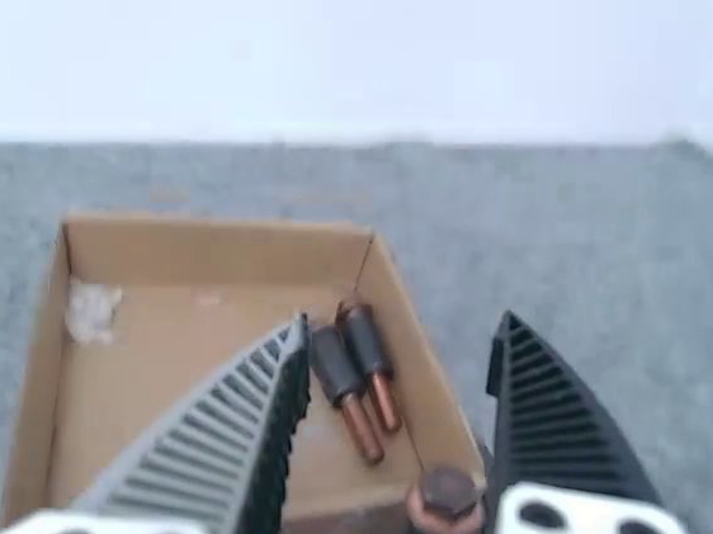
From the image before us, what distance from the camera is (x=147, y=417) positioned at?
0.26 metres

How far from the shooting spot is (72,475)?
9.11 inches

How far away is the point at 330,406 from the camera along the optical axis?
0.27 meters

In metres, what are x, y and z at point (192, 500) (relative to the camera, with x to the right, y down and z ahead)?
(-0.023, 0.032, 0.080)

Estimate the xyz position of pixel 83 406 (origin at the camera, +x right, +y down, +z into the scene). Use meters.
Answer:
(-0.119, 0.060, 0.252)

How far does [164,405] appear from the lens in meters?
0.26

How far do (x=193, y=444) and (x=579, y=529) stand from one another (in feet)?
0.18

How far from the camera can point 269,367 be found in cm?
10.8

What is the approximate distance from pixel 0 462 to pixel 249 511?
0.709 feet

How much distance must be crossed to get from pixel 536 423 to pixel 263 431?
43mm

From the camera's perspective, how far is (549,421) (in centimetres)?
8.9

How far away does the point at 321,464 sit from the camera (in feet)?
0.82

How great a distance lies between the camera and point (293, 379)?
4.42 inches

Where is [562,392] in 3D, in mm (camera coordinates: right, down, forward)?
(34, 20, 94)

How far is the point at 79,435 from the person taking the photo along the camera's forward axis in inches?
9.55
